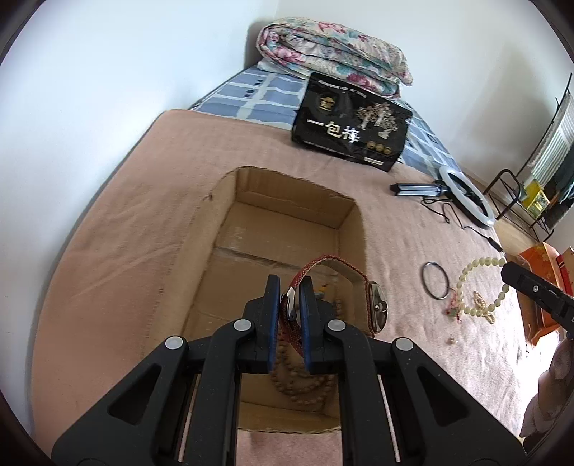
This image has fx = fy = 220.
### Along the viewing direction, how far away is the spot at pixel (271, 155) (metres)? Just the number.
0.392

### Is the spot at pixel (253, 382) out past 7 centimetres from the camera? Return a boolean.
True

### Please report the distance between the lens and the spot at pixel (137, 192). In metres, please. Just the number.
0.275

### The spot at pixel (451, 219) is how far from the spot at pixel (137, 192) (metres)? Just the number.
0.633

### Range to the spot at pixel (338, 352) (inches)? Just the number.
2.7

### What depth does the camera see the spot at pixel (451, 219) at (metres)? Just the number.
0.422

